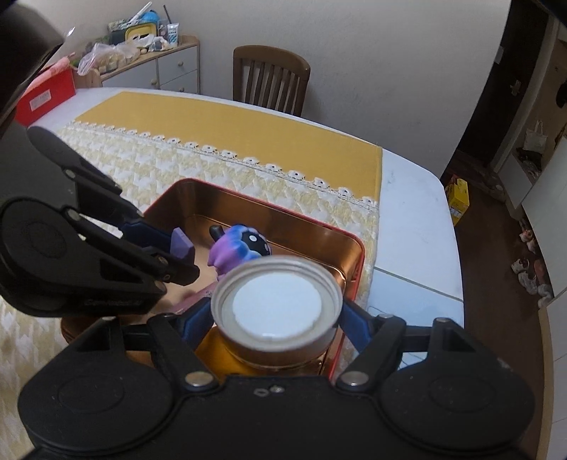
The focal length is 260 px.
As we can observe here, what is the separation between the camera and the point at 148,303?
0.365 feet

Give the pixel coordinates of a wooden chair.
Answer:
(271,81)

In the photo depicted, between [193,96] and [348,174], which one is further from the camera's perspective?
[193,96]

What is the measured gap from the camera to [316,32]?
808mm

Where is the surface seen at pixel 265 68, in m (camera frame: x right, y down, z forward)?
(-0.053, -0.756, 0.975)

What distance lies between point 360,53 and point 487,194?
1890 millimetres

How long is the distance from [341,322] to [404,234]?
236 mm

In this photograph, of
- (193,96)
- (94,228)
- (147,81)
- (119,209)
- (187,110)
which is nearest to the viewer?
(94,228)

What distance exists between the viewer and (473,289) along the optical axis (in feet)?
3.810

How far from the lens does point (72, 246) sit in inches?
3.15

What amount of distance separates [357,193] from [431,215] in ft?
0.402

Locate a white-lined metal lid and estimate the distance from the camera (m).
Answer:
[276,308], 0.128 m

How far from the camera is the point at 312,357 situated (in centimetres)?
11.8

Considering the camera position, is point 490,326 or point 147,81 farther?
point 490,326

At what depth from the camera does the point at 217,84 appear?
113.5 centimetres

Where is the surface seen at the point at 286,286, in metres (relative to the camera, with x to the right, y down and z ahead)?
(0.005, 0.024, 0.138)

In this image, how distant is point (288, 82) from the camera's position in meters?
0.927

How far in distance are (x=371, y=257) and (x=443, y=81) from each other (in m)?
0.994

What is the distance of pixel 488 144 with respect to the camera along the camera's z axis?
1.971 m
